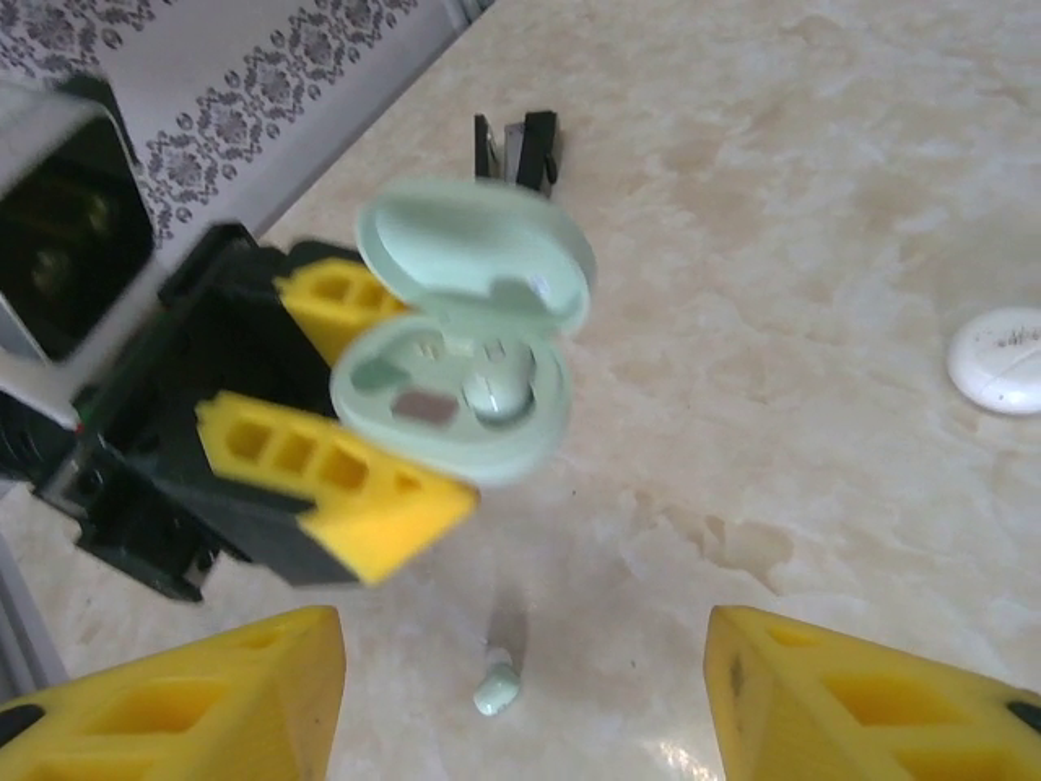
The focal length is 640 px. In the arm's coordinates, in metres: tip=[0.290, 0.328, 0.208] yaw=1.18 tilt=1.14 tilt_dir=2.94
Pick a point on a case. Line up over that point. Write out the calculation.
Case: at (464, 391)
Where the gripper would land: below the picture
Gap right in the picture: about -0.019 m
Gap up in the picture: about 0.060 m
Picture right, in the arm's axes = (cos(yaw), sin(yaw)) = (cos(1.18), sin(1.18)) = (0.381, 0.925)
Picture up, in the arm's axes = (-sin(yaw), cos(yaw)) = (-0.925, 0.381)
Move = gap right * picture right + gap up * picture up = -0.019 * (0.381, 0.925) + 0.060 * (-0.925, 0.381) = (-0.063, 0.005) m
Goal = tip + move = (0.290, 0.328) + (-0.063, 0.005) = (0.227, 0.333) m
Distance to move = sqrt((-0.063)^2 + 0.005^2) = 0.063 m
Lined up to begin with (within 0.02 m)? 0.063 >= 0.02, so no
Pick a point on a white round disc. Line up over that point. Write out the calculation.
White round disc: at (1009, 358)
Where the gripper would land: below the picture
Gap right in the picture: about 0.148 m
Gap up in the picture: about 0.144 m
Picture right, in the arm's axes = (cos(yaw), sin(yaw)) = (cos(1.18), sin(1.18)) = (0.381, 0.925)
Picture up, in the arm's axes = (-sin(yaw), cos(yaw)) = (-0.925, 0.381)
Move = gap right * picture right + gap up * picture up = 0.148 * (0.381, 0.925) + 0.144 * (-0.925, 0.381) = (-0.077, 0.192) m
Goal = tip + move = (0.290, 0.328) + (-0.077, 0.192) = (0.213, 0.520) m
Distance to move = sqrt((-0.077)^2 + 0.192^2) = 0.207 m
Lined up to begin with (within 0.02 m)? 0.207 >= 0.02, so no
